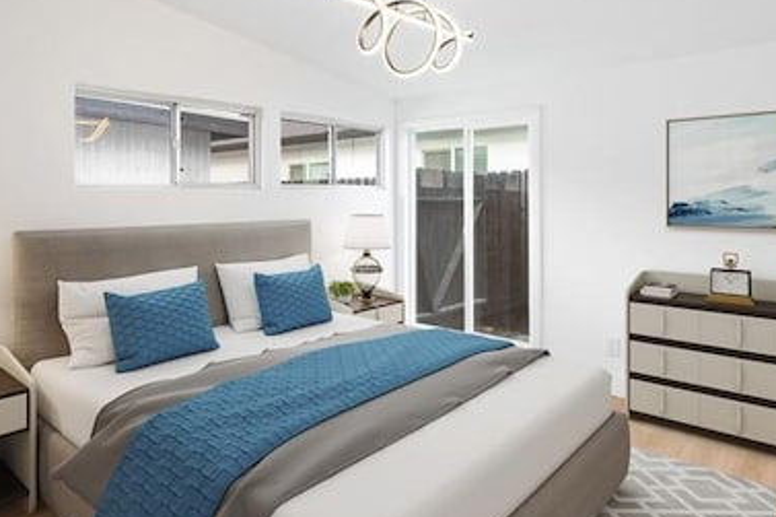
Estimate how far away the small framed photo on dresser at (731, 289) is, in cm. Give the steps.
Opposite edges: (709, 286), (752, 286)
Physical span ≈ 24.5 cm
Span in the image = 752 − 709 = 43 px
Focal length ≈ 570 px
Distance = focal length × physical span ÷ span in the image = 570 × 24.5 ÷ 43 = 324.8 cm
